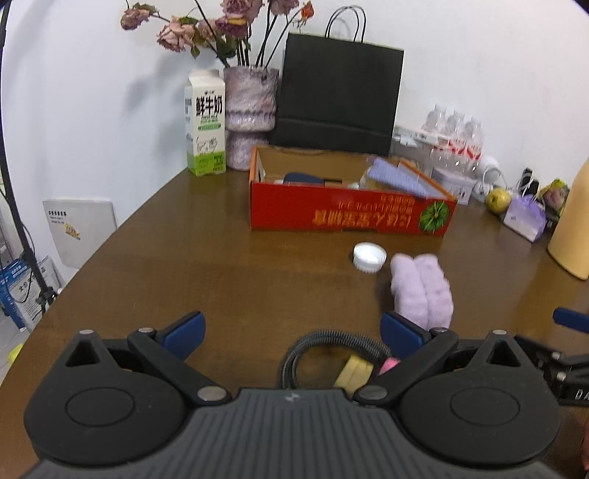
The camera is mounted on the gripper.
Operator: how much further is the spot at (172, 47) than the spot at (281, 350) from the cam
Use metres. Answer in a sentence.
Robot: The spot at (172, 47) sits 0.150 metres further back.
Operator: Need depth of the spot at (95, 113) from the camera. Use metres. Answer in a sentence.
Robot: I'd say 0.619 metres.
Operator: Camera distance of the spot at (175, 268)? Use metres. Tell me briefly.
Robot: About 0.297 metres.
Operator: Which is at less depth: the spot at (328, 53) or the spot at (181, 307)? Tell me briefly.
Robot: Should be the spot at (181, 307).
